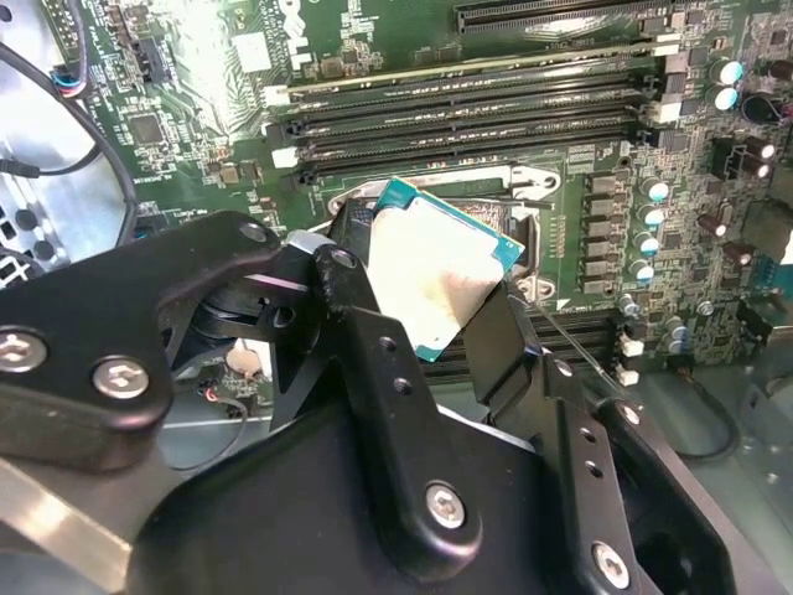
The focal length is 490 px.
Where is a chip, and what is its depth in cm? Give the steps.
Pixel: (144, 127)
Edge pixels: (142, 115), (149, 144)
Size in pixels = √((149 − 142)² + (144 − 115)²) = 30 px
True size ≈ 1.2 cm
Depth = focal length × true size / size in pixels = 490 × 1.2 / 30 = 19.6 cm
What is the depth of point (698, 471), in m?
0.222
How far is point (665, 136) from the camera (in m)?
0.186
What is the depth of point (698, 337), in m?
0.260
